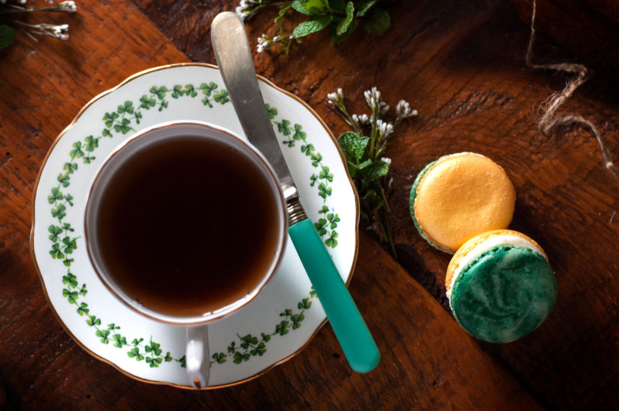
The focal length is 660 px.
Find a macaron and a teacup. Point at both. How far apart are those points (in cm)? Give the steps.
Macaron: at (500, 286), depth: about 30.0 cm
Teacup: at (186, 227), depth: about 27.6 cm
Difference across the image: about 14.1 cm
Depth difference = 30.0 - 27.6 = 2.4 cm
Distance = sqrt(difference across the image^2 + depth difference^2) = sqrt(14.1^2 + 2.4^2) = 14.3 cm
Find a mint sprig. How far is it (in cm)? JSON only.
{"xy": [371, 156], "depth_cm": 31.7}
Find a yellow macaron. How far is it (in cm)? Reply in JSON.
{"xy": [461, 200], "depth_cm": 31.0}
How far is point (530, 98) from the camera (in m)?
0.320
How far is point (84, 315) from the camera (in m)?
0.283
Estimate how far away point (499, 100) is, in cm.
32.1
